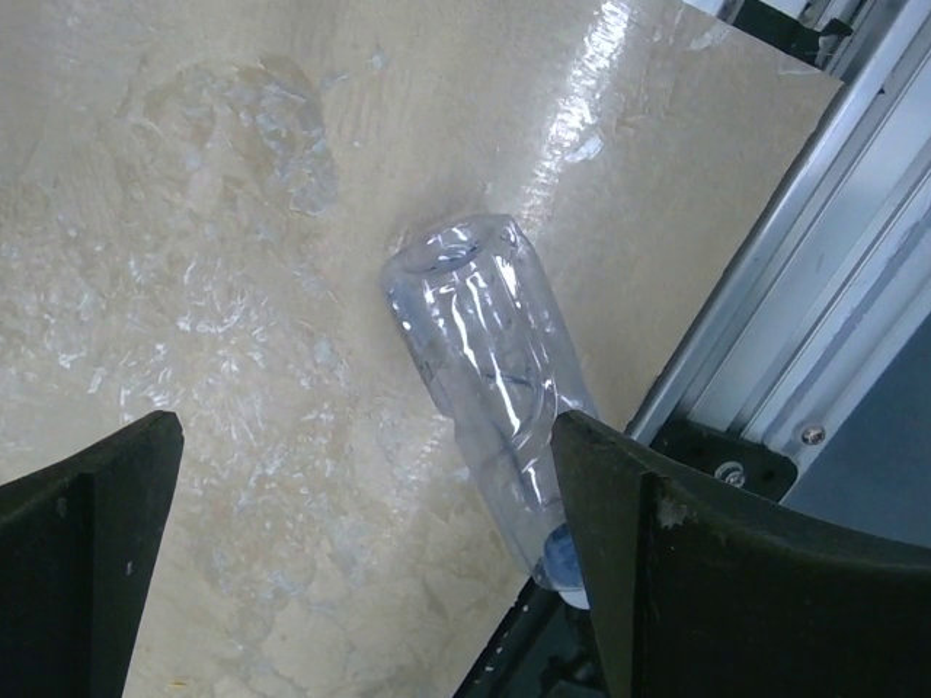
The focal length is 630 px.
How much farther forward along the gripper's axis is the bottle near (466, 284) than the fingertips? Round it. Approximately 8 cm.
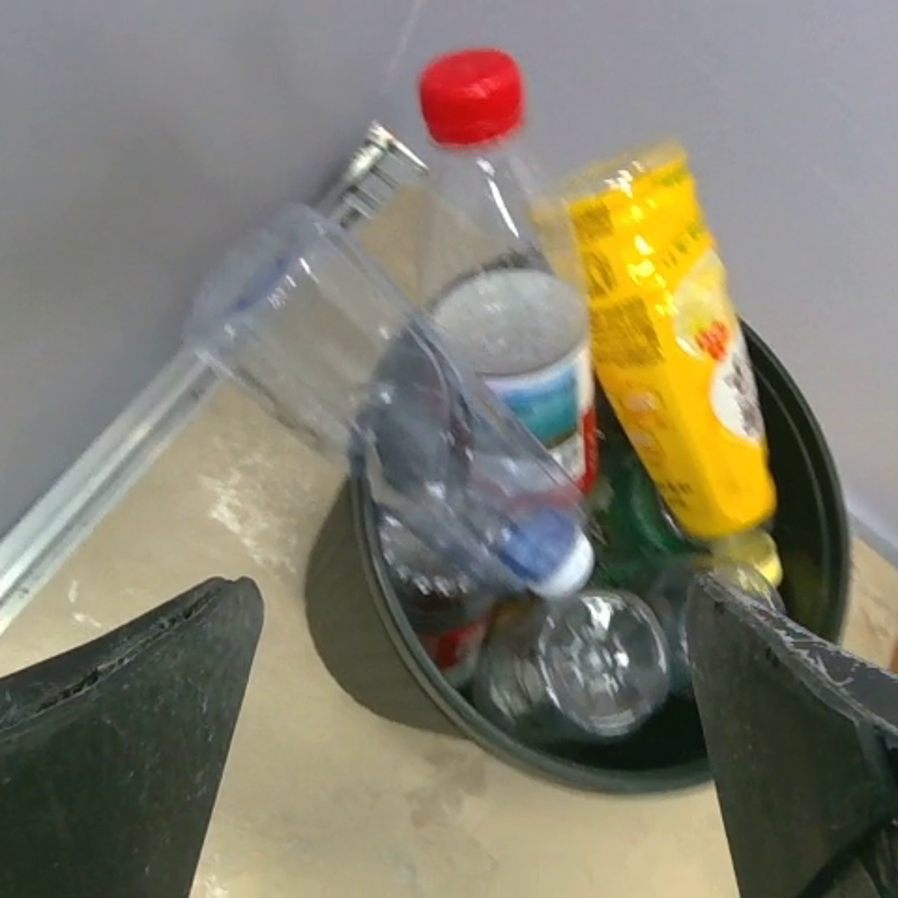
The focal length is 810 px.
How much farther forward along the gripper's axis is the black bin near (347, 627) than the fingertips? Round it. Approximately 17 cm.
